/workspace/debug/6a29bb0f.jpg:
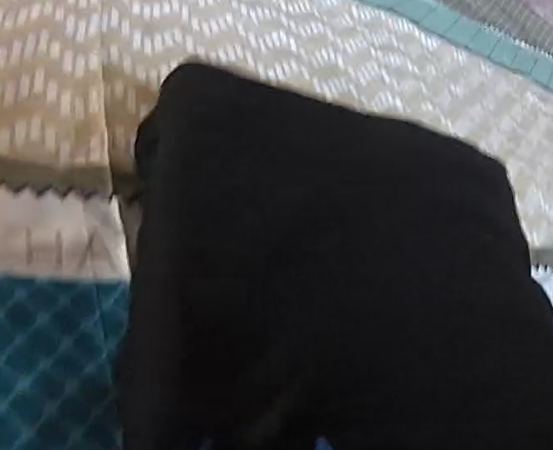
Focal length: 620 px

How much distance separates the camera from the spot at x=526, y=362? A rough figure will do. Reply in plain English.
The camera depth at the spot at x=526, y=362 is 23 centimetres.
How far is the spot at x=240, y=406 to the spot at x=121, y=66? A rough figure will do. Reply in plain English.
As the crow flies, the spot at x=240, y=406 to the spot at x=121, y=66 is 25 centimetres.
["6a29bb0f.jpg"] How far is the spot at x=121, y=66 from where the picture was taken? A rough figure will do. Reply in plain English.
The spot at x=121, y=66 sits 35 centimetres from the camera.
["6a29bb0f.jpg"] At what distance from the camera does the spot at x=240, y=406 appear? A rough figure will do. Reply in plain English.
The estimated depth of the spot at x=240, y=406 from the camera is 16 centimetres.
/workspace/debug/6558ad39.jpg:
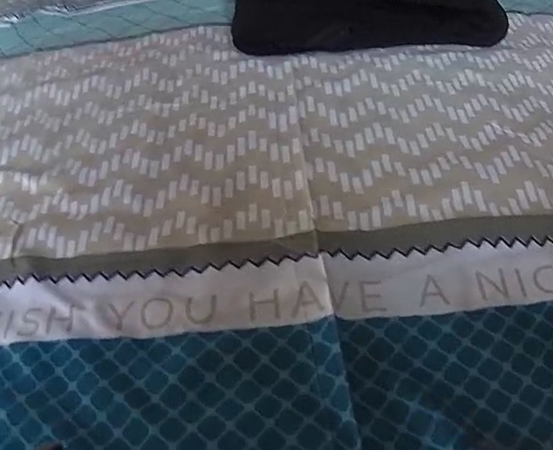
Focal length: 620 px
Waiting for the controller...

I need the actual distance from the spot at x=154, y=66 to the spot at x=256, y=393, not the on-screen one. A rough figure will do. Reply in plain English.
Taking depth into account, the spot at x=154, y=66 and the spot at x=256, y=393 are 34 centimetres apart.
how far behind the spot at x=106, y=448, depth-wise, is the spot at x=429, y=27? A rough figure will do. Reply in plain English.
How much farther the spot at x=429, y=27 is than the spot at x=106, y=448 from the camera: 26 centimetres.
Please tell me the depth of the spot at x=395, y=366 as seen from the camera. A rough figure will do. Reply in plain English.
The spot at x=395, y=366 appears at a camera distance of 30 centimetres.
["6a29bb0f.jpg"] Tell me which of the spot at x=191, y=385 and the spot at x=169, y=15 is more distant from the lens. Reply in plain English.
Measured from the camera, the farther of the spot at x=191, y=385 and the spot at x=169, y=15 is the spot at x=169, y=15.
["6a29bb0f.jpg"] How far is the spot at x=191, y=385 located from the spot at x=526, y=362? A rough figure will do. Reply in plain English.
From the spot at x=191, y=385 to the spot at x=526, y=362 it is 14 centimetres.
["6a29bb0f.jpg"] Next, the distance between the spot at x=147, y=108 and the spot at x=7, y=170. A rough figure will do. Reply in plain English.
Measured point to point, the spot at x=147, y=108 and the spot at x=7, y=170 are 10 centimetres apart.
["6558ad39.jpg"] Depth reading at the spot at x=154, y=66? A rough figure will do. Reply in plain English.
Measured from the camera, the spot at x=154, y=66 is 53 centimetres away.
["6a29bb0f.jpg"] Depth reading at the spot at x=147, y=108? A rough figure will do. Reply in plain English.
The spot at x=147, y=108 sits 34 centimetres from the camera.
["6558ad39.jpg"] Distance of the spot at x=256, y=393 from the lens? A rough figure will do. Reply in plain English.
The distance between the lens and the spot at x=256, y=393 is 29 centimetres.
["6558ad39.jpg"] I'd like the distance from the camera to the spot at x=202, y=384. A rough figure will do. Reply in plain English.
In camera coordinates, the spot at x=202, y=384 has a depth of 29 centimetres.
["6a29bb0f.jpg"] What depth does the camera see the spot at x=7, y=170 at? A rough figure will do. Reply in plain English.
The depth of the spot at x=7, y=170 is 26 centimetres.
